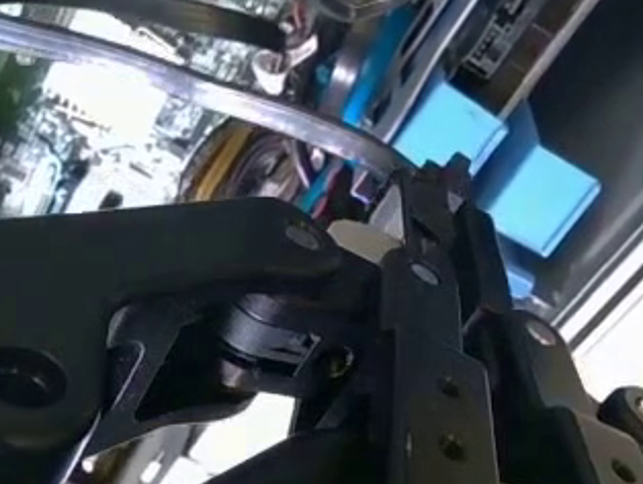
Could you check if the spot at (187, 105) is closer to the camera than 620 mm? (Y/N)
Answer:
Y.
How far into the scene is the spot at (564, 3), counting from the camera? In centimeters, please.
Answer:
About 18.7 cm.
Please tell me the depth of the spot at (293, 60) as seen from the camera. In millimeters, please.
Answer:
About 268 mm.
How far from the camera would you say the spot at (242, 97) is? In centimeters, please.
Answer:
About 15.2 cm.
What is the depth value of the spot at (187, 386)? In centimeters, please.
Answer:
About 10.2 cm.
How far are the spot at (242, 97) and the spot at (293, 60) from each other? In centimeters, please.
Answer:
About 12.0 cm.
